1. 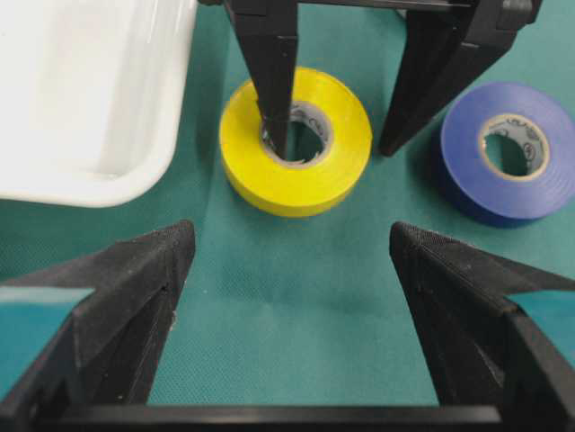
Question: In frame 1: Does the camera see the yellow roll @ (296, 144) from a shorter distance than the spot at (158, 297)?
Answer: No

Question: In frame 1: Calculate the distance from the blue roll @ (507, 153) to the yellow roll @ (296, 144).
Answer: 112 millimeters

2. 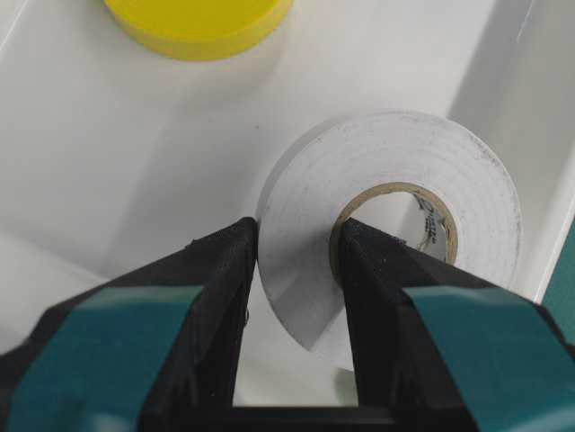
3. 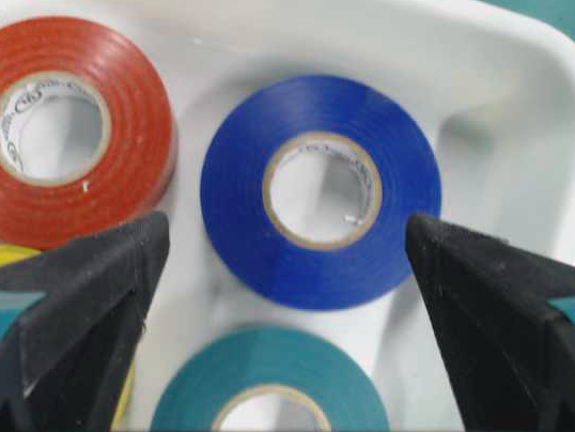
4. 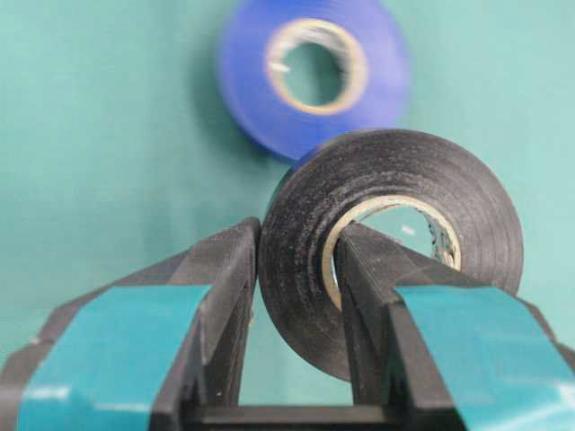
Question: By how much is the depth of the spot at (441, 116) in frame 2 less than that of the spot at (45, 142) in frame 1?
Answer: 70 millimeters

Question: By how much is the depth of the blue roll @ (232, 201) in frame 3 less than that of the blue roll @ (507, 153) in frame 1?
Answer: 92 millimeters

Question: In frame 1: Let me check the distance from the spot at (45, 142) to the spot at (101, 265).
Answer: 184 millimeters

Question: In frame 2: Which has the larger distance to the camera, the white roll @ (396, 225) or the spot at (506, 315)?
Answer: The white roll @ (396, 225)

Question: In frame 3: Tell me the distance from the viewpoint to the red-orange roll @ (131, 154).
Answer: 201 millimeters

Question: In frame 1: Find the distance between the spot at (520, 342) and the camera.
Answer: 90 millimeters

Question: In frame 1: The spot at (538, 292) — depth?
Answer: 103 millimeters

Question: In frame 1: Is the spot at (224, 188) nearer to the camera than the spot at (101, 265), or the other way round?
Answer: The spot at (101, 265)

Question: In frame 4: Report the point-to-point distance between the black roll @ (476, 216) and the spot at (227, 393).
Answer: 71 millimeters

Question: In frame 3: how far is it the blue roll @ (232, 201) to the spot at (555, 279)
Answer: 115 millimeters

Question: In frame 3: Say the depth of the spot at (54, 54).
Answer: 204 millimeters

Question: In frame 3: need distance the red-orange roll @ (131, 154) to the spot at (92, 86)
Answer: 24 millimeters

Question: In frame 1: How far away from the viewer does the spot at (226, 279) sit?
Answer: 269 millimeters

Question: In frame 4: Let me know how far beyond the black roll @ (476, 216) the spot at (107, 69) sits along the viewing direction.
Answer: 91 millimeters

